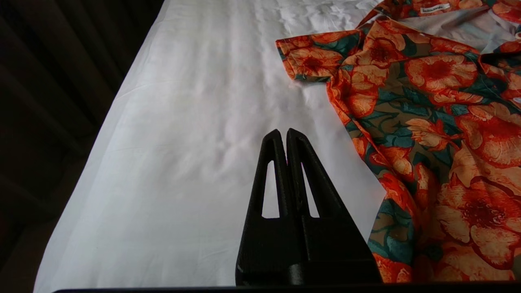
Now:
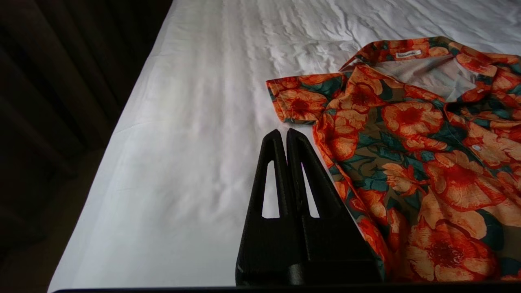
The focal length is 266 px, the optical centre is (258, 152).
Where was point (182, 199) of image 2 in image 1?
[184, 158]
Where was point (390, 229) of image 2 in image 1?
[418, 186]
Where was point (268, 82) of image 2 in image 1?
[277, 42]
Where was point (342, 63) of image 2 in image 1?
[359, 21]
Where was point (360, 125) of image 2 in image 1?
[380, 81]
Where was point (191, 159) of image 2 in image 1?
[194, 119]
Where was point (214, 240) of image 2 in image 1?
[217, 198]
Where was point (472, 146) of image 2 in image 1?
[513, 99]
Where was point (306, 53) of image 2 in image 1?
[319, 13]
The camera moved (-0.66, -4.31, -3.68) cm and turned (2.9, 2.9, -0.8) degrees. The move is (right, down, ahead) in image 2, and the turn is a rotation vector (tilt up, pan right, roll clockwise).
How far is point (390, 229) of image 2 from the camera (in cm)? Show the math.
In image 1: (418, 186)
Lens distortion: small
Corrected for the turn = (418, 186) rotated by (-2.9, -2.9, 0.8) degrees = (401, 201)
Shift in y = 201 - 229 = -28 px
Pixels from centre = 201 - 152 = 49 px
Depth = (focal length * move down - pixels from centre * move ahead) / shift = (266 * (-4.31) - 49 * (-3.68)) / (-28) = (-1146.46 - (-180.32)) / (-28) = -966.14 / (-28) = 34.5 cm
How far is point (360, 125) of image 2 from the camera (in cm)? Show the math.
In image 1: (380, 81)
Lens distortion: small
Corrected for the turn = (380, 81) rotated by (-2.9, -2.9, 0.8) degrees = (364, 98)
Shift in y = 98 - 125 = -27 px
Pixels from centre = 98 - 152 = -54 px
Depth = (focal length * move down - pixels from centre * move ahead) / shift = (266 * (-4.31) - (-54) * (-3.68)) / (-27) = (-1146.46 - 198.72) / (-27) = -1345.18 / (-27) = 49.8 cm
